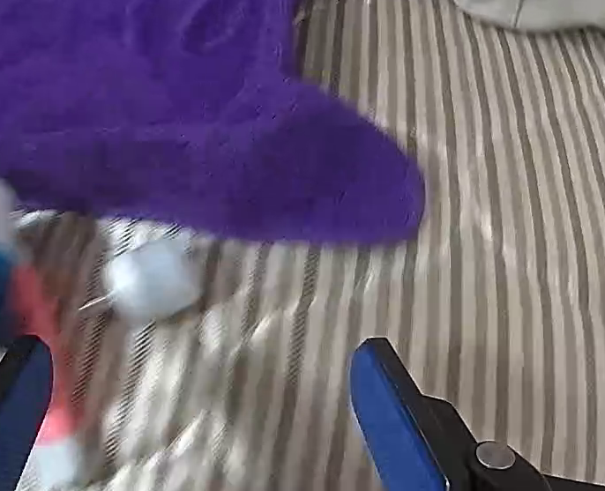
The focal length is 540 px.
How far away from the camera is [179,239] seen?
17.9cm

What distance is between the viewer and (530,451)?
0.474 feet

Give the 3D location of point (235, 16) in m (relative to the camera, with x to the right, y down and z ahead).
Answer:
(-0.028, -0.104, 0.230)

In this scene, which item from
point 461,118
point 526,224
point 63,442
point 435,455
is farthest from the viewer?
point 461,118

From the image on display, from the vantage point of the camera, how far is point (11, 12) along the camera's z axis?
0.246 metres

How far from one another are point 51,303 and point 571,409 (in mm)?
172

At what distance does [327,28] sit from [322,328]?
0.467 ft

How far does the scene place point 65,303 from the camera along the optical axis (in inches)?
6.60

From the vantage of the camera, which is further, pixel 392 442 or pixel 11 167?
pixel 11 167

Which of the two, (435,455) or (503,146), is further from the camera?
(503,146)

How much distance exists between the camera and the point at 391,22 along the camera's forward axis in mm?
237

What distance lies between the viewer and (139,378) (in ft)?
0.513

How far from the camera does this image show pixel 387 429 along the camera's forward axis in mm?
97

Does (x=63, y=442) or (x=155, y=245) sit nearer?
(x=63, y=442)

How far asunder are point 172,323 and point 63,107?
4.33 inches

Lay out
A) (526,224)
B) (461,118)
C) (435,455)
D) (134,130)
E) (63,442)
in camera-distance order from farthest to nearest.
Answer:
(461,118) > (526,224) > (134,130) > (63,442) > (435,455)

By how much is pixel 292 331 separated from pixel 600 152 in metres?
0.146

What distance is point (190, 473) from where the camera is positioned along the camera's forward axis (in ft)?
0.467

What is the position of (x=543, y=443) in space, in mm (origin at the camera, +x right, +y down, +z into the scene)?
(75, 60, 146)

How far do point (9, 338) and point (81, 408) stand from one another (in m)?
0.032

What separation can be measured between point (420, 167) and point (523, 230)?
4.5cm

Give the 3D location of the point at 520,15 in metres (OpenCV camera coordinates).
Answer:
(0.105, -0.102, 0.221)

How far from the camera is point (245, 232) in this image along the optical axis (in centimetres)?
17.4
